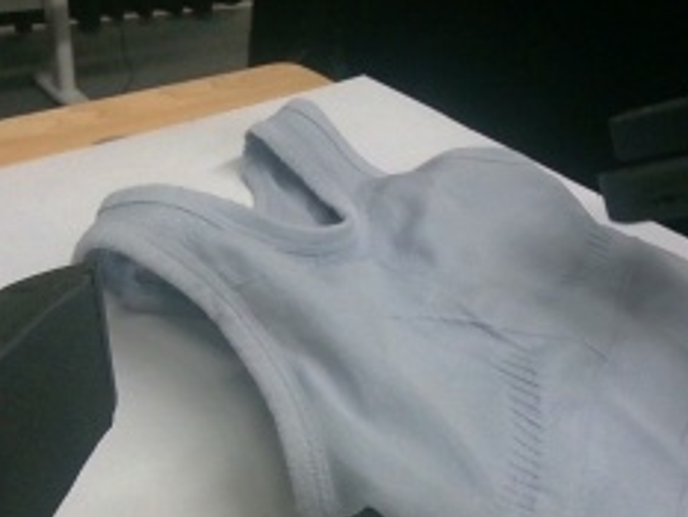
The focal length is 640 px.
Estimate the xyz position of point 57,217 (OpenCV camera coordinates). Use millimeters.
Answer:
(-163, -23, 369)

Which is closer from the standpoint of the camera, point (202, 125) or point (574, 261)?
point (574, 261)

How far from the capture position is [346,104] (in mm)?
556

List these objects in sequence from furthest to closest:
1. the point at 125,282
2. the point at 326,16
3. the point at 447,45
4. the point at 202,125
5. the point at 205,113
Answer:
the point at 326,16, the point at 447,45, the point at 205,113, the point at 202,125, the point at 125,282

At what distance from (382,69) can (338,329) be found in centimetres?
114.5

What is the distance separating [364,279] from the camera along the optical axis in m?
0.33

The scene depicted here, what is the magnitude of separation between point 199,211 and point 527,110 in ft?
2.67

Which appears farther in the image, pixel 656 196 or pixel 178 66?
pixel 178 66

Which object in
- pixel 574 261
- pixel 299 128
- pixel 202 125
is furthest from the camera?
pixel 202 125

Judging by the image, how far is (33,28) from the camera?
2143mm

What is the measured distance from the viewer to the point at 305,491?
0.716 ft

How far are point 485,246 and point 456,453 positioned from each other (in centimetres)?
16.2

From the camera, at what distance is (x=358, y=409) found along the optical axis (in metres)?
0.24

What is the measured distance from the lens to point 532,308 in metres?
0.35

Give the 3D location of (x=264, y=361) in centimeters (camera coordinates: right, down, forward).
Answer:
(-2.9, 3.8, 23.4)

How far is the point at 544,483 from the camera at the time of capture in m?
0.27

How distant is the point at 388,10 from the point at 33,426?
50.54 inches

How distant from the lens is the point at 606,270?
0.39m

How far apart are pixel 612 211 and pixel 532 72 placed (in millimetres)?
758

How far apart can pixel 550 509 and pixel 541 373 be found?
3.02 inches

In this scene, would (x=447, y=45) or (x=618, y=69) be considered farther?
(x=447, y=45)

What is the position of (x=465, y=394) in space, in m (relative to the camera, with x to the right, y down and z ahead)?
(0.054, 0.061, 0.284)

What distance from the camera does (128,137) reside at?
17.95 inches
